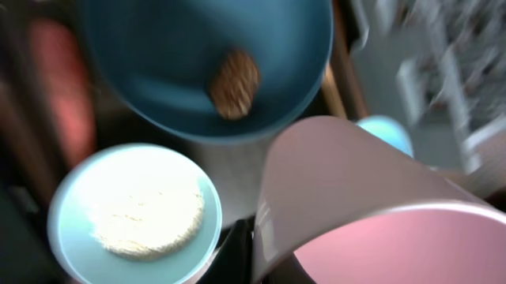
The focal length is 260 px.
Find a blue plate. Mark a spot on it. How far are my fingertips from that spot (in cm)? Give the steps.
Where the fingertips would meet: pixel (252, 232), depth: about 9.5 cm
Blue plate: pixel (115, 166), depth: about 21.8 cm
Forward = object depth - fingertip depth = 21.8 - 9.5 = 12.3 cm
Right of the fingertips: about -11.9 cm
Down from the fingertips: about -1.3 cm
Total distance = sqrt(forward^2 + right^2 + down^2) = sqrt(12.3^2 + (-11.9)^2 + (-1.3)^2) = 17.2 cm
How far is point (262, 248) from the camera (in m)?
0.064
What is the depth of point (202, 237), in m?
0.230
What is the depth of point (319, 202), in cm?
6.3
